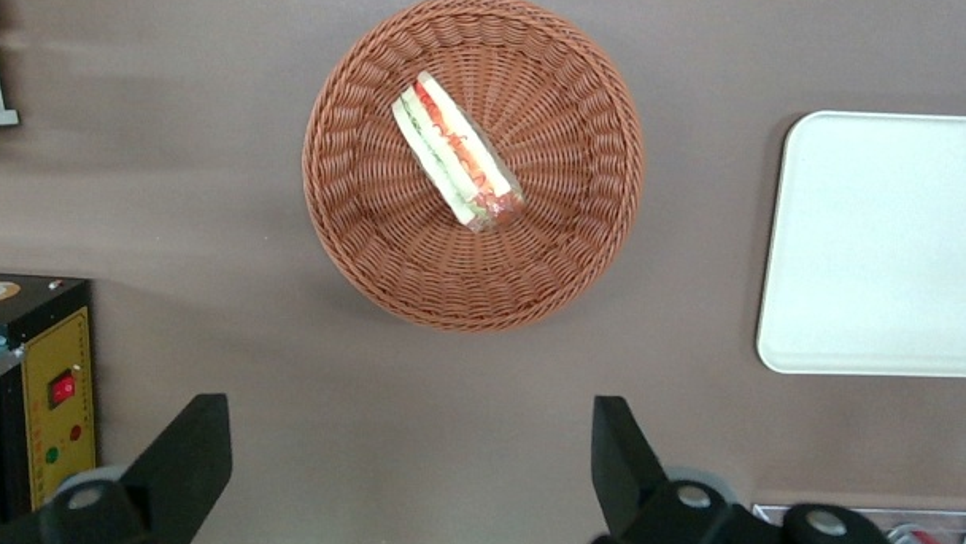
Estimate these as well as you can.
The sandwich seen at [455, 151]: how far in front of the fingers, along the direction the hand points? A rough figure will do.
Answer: About 33 centimetres.
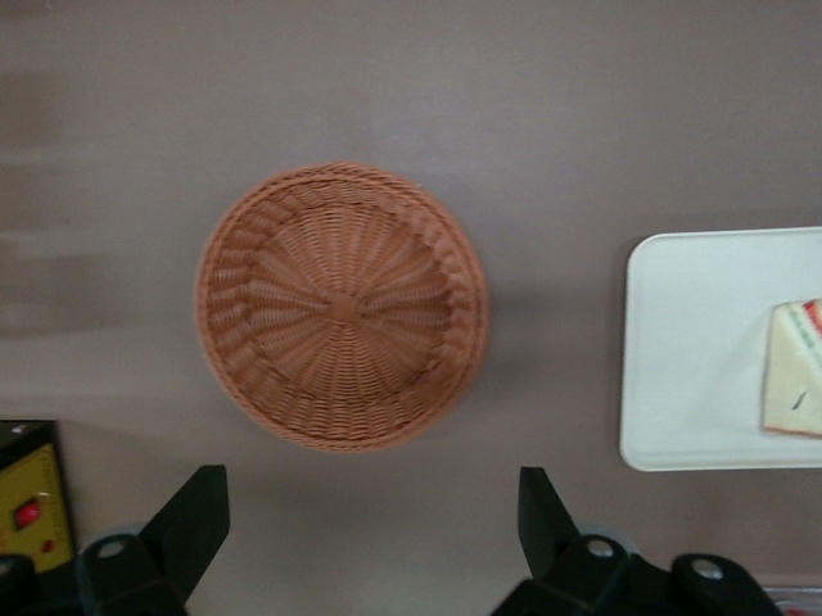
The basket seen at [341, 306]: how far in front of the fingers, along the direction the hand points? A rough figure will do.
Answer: About 37 centimetres.
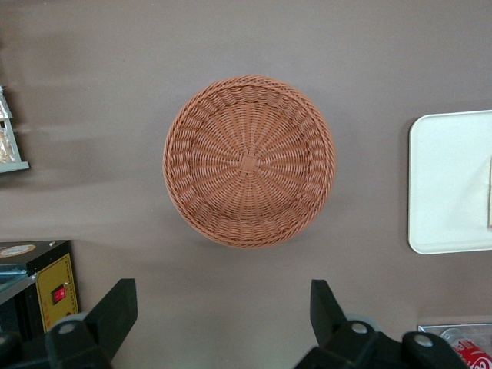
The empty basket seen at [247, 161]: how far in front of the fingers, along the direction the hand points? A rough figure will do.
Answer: About 40 centimetres.
